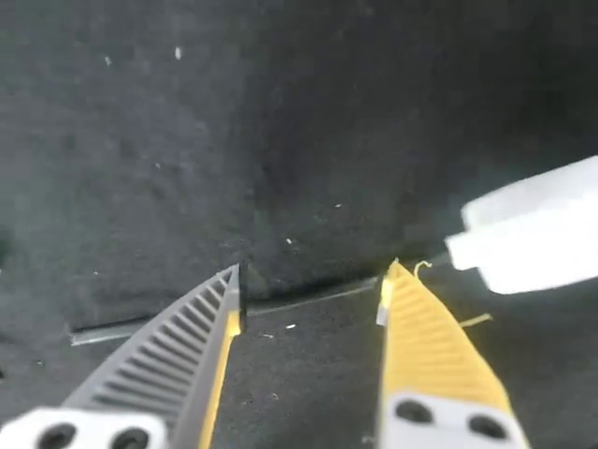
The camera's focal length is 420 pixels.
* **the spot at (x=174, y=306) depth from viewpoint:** 10.6 cm
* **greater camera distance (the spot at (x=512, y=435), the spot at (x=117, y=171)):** the spot at (x=117, y=171)
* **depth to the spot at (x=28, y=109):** 11.5 cm
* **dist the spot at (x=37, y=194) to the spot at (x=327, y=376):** 12.6 cm
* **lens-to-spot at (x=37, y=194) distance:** 12.9 cm
